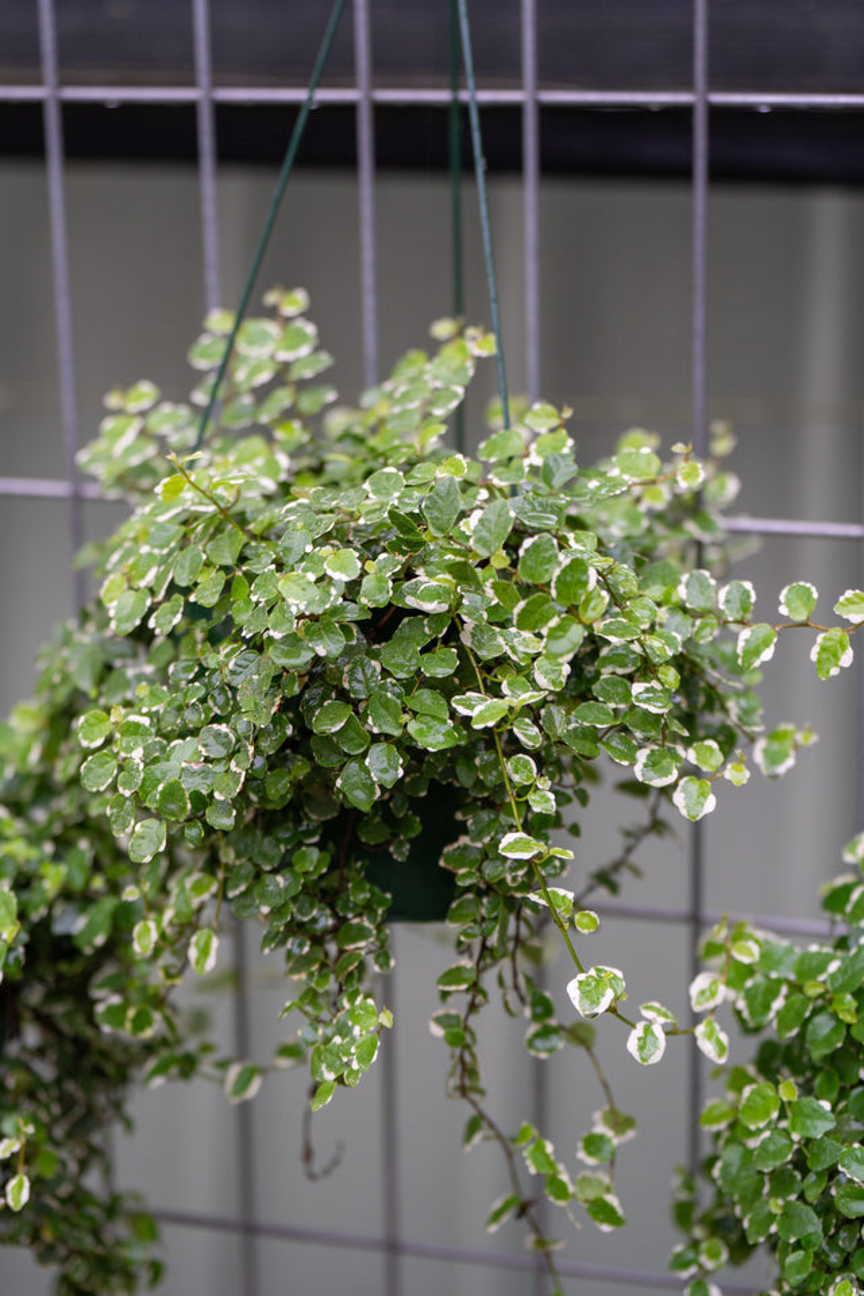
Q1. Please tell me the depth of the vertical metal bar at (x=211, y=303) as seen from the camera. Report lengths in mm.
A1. roughly 1129 mm

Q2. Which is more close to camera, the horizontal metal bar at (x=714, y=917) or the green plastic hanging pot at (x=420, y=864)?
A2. the green plastic hanging pot

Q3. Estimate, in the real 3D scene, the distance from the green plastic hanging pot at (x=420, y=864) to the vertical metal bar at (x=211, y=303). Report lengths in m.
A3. roughly 0.370 m

